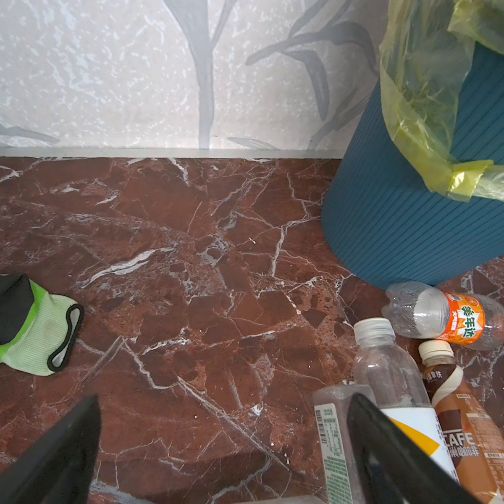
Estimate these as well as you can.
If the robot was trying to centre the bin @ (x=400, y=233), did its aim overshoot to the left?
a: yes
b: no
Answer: a: yes
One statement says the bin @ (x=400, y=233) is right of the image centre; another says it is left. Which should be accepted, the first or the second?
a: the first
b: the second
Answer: a: the first
